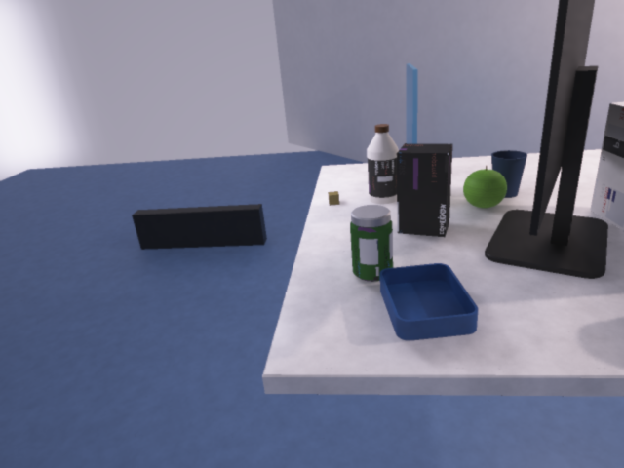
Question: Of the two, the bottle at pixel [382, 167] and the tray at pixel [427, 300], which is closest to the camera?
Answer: tray

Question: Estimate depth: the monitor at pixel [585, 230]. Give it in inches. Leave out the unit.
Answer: 30.1

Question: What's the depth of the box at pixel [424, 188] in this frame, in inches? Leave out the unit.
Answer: 31.0

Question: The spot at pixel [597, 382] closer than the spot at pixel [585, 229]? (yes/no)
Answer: yes

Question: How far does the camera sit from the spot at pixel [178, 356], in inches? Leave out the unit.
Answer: 79.9

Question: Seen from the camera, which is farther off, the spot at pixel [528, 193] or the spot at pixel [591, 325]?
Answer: spot at pixel [528, 193]

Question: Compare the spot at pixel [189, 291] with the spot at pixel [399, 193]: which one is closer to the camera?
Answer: spot at pixel [399, 193]

